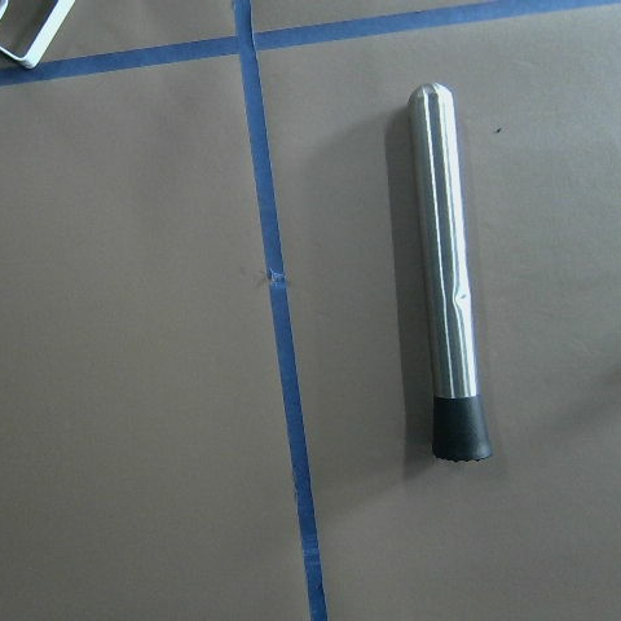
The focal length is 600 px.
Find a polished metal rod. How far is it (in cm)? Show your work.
Position in the image: (461, 430)
Opposite edges: (436, 85), (463, 459)
Span in pixels = √((463 - 436)² + (459 - 85)²) = 375 px
True span ≈ 20.6 cm
Depth = focal length · true span / span in pixels = 600 · 20.6 / 375 = 33.0 cm
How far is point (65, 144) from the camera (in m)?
0.34
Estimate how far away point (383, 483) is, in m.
0.36
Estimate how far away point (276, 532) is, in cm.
36.2
